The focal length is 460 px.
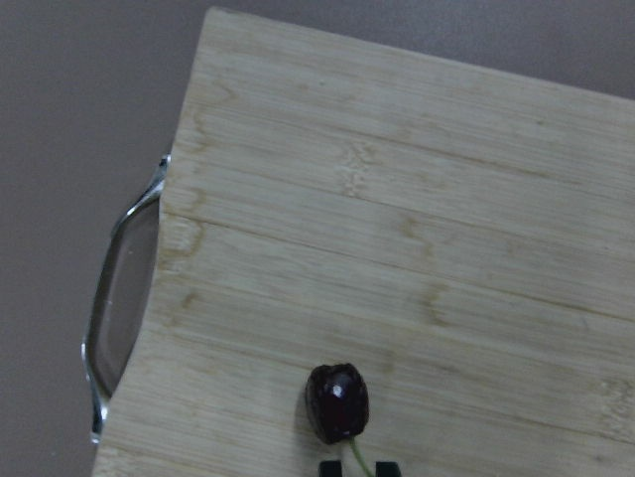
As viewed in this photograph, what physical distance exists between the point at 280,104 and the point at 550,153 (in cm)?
10.9

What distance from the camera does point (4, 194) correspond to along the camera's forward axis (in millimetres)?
195

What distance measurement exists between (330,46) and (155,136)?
8.3 centimetres

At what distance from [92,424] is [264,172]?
4.71 inches

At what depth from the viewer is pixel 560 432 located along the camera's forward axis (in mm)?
175

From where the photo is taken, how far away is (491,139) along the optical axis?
183 millimetres

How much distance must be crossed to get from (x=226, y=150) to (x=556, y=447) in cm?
17.0

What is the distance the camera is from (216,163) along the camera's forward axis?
0.597 ft

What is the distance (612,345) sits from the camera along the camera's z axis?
177 millimetres

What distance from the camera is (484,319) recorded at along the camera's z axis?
177mm

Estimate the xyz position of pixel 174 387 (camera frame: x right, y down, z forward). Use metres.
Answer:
(-0.055, 0.056, 0.175)

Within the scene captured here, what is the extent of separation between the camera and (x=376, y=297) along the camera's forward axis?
177mm

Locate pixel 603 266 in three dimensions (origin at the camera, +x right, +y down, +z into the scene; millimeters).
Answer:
(111, 11, 180)

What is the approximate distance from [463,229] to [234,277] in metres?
0.091

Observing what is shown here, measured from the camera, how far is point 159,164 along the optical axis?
18.8cm

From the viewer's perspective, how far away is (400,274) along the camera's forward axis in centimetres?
17.8

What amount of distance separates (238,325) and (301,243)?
0.129 ft

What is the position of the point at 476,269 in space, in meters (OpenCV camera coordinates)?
(0.061, 0.012, 0.178)
